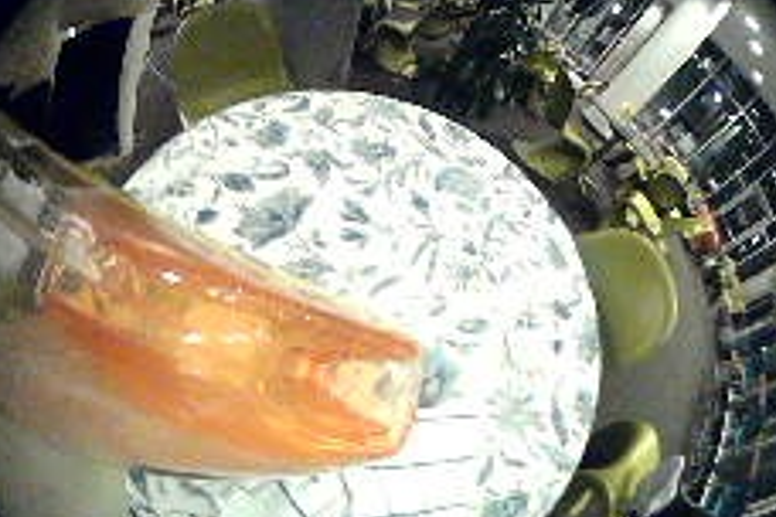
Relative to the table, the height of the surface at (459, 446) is 2.0 centimeters.
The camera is 31.8 centimeters above the table.
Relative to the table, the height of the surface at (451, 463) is 2.2 centimeters.
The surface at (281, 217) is 0.0 centimeters above the table.
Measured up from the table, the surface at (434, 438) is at 1.9 centimeters.
